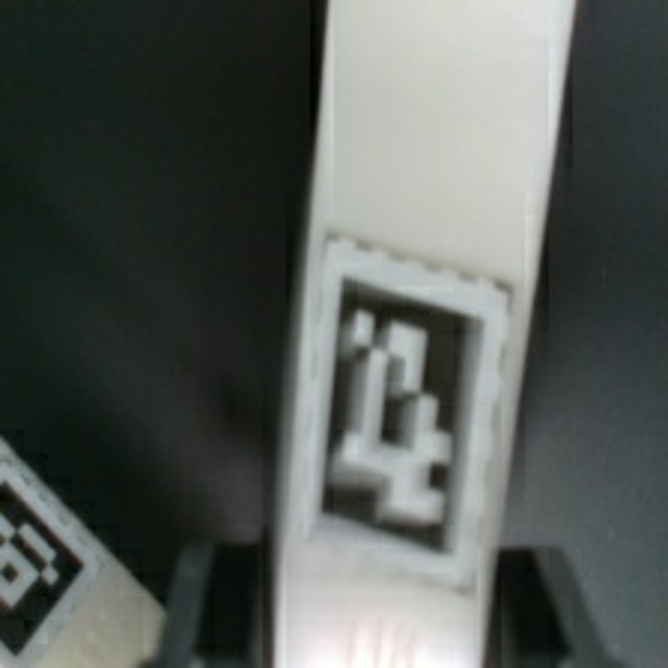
(1) The surface at column 430, row 496 to the surface at column 138, row 580, how far?
A: 2.8 cm
B: 7.3 cm
C: 4.5 cm
Solution: B
(2) Please tell me the depth of the surface at column 138, row 580 as seen from the camera.
A: 10.4 cm
B: 22.5 cm
C: 4.8 cm
D: 2.2 cm
Solution: A
(3) If I'm looking through this camera, how far away is the surface at column 132, row 305?
A: 9.8 cm
B: 19.8 cm
Solution: A
(4) How much distance lies between the surface at column 126, row 64 and the surface at column 132, row 305, point to point?
A: 1.6 cm
B: 0.6 cm
C: 1.0 cm
D: 2.7 cm
Solution: D
(5) Say how far the surface at column 162, row 58 is from the surface at column 523, row 505.
A: 24.3 cm
B: 8.6 cm
C: 14.5 cm
D: 5.2 cm
Solution: B
(6) By how much does the camera's distance to the surface at column 126, row 64 exceed its distance to the surface at column 430, row 496?
A: 4.7 cm
B: 2.0 cm
C: 3.0 cm
Solution: C
(7) Tell me the distance from the camera to the surface at column 162, row 58.
A: 9.2 cm
B: 5.6 cm
C: 3.5 cm
Solution: A
